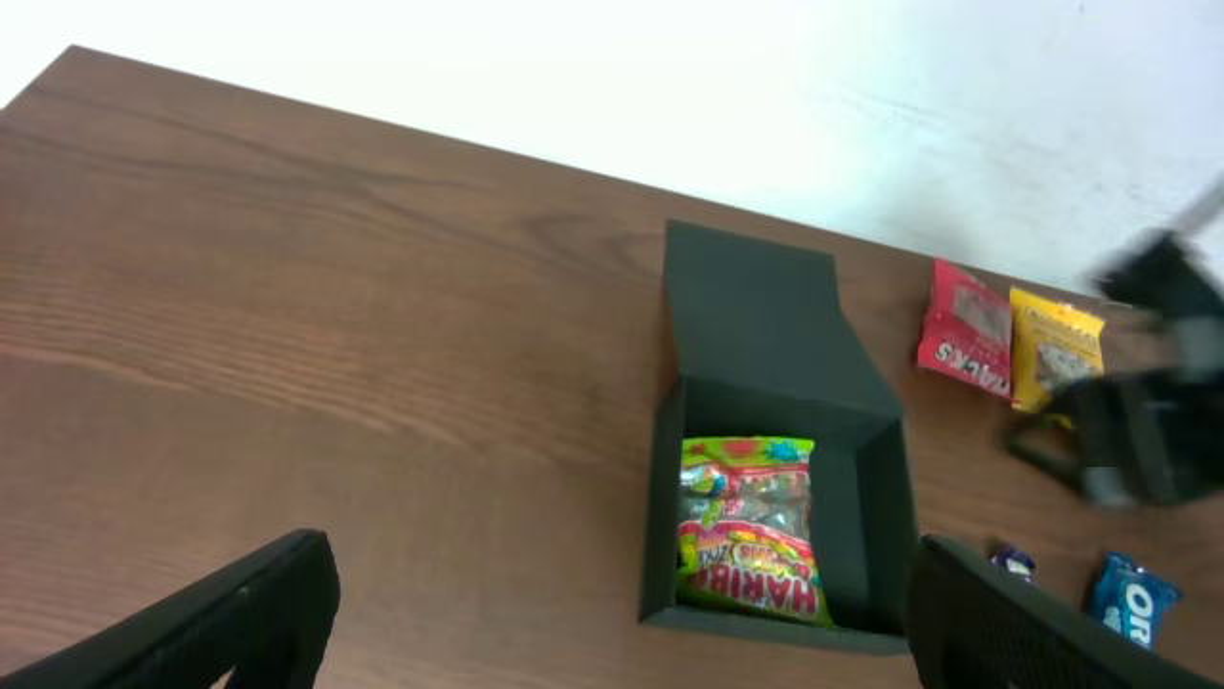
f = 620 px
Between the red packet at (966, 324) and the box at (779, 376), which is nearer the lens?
box
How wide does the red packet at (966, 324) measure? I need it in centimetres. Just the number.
9.6
